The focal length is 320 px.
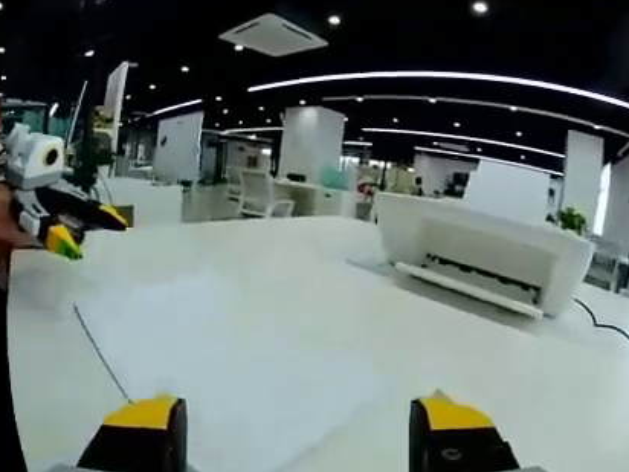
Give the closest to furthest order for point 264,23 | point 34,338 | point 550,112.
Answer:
point 34,338
point 264,23
point 550,112

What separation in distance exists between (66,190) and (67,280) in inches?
4.87

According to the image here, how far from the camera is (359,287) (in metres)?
0.49

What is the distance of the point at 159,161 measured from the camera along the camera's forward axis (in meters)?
2.91

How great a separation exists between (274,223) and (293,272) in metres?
0.47

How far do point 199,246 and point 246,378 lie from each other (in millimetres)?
418

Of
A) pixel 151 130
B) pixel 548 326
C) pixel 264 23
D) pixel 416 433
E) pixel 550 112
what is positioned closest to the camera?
pixel 416 433

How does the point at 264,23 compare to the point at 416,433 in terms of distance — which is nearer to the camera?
the point at 416,433

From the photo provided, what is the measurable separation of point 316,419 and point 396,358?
124 mm

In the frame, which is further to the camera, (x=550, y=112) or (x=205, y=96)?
(x=205, y=96)

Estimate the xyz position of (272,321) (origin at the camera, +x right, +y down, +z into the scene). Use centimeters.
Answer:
(-4.5, 9.3, 34.0)

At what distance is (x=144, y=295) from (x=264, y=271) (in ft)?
0.68

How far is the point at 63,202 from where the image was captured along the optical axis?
325 mm

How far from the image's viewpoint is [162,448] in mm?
63

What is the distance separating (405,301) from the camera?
45.2 centimetres

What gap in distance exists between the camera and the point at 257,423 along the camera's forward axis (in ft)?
0.61

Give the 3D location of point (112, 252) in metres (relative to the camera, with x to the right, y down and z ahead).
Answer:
(-0.358, 0.025, 0.490)

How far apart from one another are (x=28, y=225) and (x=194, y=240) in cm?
39.9

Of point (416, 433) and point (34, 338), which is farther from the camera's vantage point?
point (34, 338)

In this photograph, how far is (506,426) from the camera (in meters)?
0.19

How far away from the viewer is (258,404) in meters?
0.21

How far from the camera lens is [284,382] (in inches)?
9.28

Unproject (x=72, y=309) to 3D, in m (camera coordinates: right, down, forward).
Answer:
(-0.268, 0.077, 0.275)
